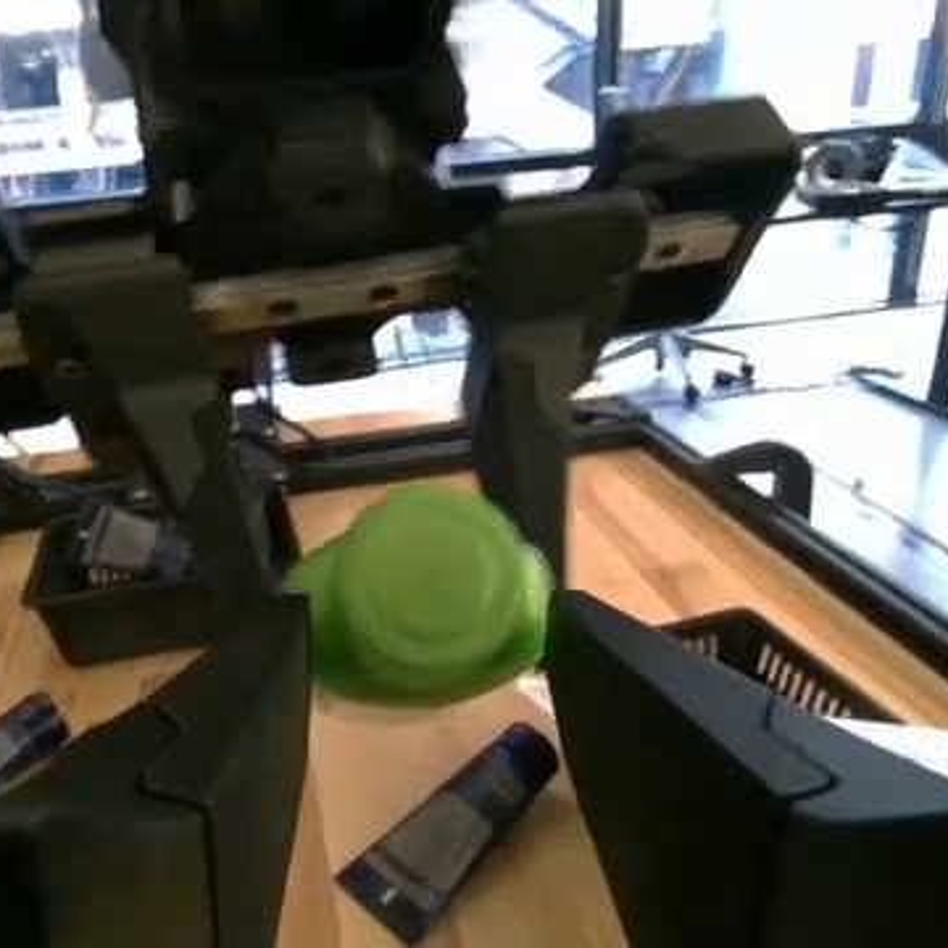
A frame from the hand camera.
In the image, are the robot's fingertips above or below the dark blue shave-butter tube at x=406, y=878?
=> Above
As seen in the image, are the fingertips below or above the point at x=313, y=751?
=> Above
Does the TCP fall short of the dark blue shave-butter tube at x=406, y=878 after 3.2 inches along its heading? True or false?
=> True
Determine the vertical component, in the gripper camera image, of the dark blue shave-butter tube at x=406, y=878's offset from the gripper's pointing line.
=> 8.2 inches down
